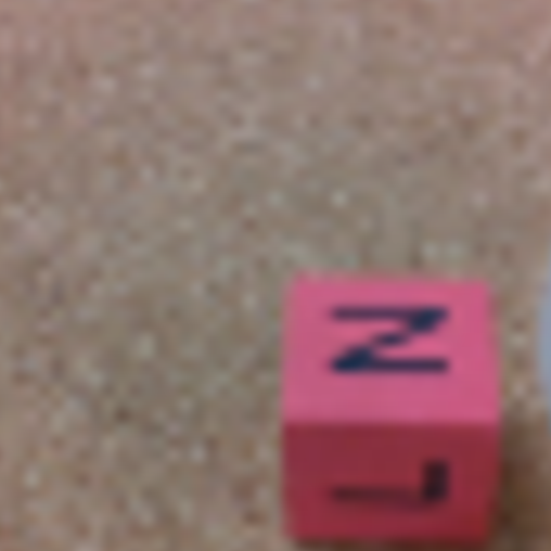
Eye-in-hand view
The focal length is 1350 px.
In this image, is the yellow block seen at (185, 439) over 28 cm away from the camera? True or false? There isn't a yellow block in this view.
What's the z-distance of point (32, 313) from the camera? 28.2 cm.
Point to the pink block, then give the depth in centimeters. (390, 403), 21.4 cm
